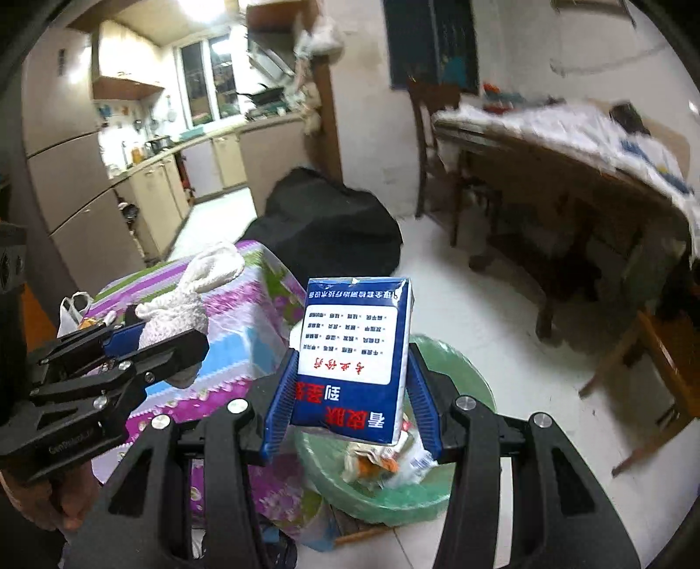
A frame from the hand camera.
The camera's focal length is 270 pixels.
Between the spot at (365, 379) and the spot at (551, 138), what's the distance, in centimetres? Roughly is fine. Format: JSON Answer: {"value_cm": 73}
Of the spot at (414, 482) and the spot at (222, 126), is the latter farther from the camera? Format: JSON Answer: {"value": true}
How far does the camera sit from the spot at (551, 138), in centimetres? Roughly is fine. Format: JSON Answer: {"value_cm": 45}
